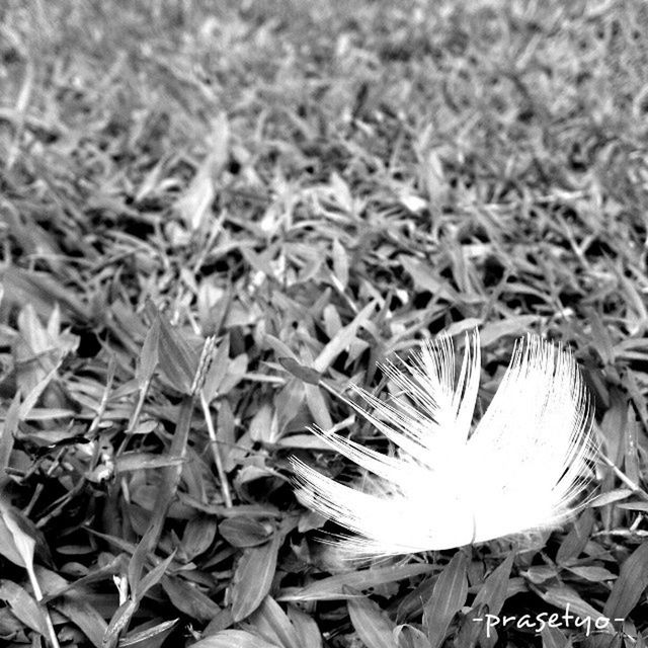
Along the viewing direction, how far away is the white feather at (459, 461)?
29.6 cm
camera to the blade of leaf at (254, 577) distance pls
30.7 cm
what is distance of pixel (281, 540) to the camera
31.3 cm
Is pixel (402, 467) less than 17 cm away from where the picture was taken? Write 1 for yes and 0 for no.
0
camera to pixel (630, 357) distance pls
35.0 cm
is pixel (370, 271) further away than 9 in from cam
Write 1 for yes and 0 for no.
1
